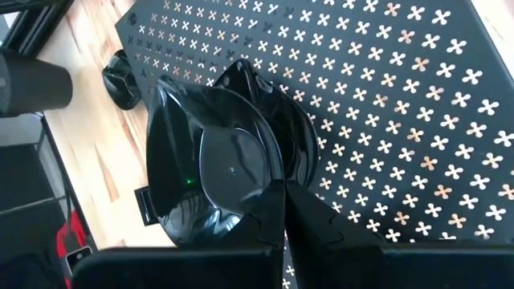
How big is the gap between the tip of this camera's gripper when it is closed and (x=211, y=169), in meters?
0.040

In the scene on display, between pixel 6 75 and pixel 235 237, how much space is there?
0.552 meters

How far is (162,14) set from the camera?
0.663 ft

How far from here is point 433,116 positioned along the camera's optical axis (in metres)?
0.129

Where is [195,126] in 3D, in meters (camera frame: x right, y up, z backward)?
(-0.032, 0.009, -0.127)

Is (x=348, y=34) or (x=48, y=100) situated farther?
(x=48, y=100)

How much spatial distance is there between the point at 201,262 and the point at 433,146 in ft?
0.445

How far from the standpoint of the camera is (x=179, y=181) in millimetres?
132

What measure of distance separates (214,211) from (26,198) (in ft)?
9.026

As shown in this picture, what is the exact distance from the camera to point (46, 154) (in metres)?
2.254

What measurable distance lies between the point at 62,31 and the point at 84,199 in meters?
0.330

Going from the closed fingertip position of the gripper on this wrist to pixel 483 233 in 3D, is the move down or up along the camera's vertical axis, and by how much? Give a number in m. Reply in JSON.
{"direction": "down", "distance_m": 0.024}

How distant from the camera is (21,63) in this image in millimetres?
426

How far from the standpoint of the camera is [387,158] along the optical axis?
0.463 ft

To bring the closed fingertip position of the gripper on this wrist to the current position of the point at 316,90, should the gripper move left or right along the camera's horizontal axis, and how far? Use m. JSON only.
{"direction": "right", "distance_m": 0.022}

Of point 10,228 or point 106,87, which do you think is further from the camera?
point 10,228

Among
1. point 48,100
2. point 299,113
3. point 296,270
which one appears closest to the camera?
point 296,270

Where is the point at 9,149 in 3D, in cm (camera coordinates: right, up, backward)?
(-214.0, -4.1, -217.9)

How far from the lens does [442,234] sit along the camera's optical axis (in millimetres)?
133

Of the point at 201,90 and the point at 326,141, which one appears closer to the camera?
the point at 201,90

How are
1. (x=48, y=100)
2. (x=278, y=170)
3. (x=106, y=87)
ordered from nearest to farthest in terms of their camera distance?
1. (x=278, y=170)
2. (x=106, y=87)
3. (x=48, y=100)

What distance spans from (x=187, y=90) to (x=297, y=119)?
62 millimetres

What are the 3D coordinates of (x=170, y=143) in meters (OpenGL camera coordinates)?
(-0.047, 0.000, -0.133)

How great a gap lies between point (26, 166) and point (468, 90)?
9.754 ft

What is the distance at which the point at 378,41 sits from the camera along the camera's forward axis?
137 mm

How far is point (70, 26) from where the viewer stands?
18.82 inches

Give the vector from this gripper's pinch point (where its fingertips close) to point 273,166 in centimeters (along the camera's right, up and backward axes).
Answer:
(-0.5, 0.8, -1.8)
